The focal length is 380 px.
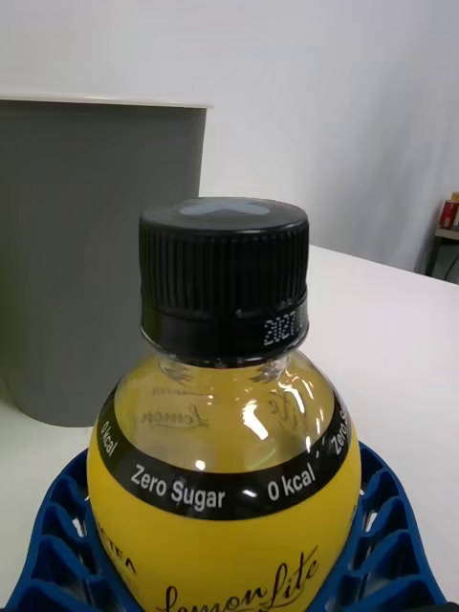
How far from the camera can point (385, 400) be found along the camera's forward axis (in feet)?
1.106

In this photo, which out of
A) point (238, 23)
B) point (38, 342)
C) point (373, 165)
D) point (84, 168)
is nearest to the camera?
point (84, 168)

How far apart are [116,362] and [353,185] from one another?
74.2 cm

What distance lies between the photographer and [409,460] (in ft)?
0.912

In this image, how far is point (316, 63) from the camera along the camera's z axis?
0.594 metres

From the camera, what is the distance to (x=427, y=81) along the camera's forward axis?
38.14 inches

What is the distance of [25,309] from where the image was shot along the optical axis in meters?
0.246

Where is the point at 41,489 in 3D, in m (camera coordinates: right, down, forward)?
(-0.124, 0.121, 0.248)

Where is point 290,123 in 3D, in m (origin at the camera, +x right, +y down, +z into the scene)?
(0.100, -0.296, 0.600)

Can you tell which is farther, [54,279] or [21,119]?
[54,279]

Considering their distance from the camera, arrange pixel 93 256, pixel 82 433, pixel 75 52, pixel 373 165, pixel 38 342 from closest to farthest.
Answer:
pixel 93 256
pixel 38 342
pixel 82 433
pixel 75 52
pixel 373 165

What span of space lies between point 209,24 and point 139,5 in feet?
0.316

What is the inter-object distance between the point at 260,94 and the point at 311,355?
0.374 m

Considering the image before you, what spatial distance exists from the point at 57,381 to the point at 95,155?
0.165 m

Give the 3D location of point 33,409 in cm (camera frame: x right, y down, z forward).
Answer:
(-15.5, 8.1, 29.8)

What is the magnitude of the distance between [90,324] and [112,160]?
11.0 centimetres

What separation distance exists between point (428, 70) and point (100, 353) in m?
1.111

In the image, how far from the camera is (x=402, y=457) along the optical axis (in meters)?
0.281

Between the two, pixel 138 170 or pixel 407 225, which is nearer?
pixel 138 170

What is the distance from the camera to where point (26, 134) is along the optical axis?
18.6 centimetres

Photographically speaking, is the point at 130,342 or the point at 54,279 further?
the point at 130,342

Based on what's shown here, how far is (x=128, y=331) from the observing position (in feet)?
0.894

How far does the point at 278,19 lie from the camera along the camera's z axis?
1.640 feet
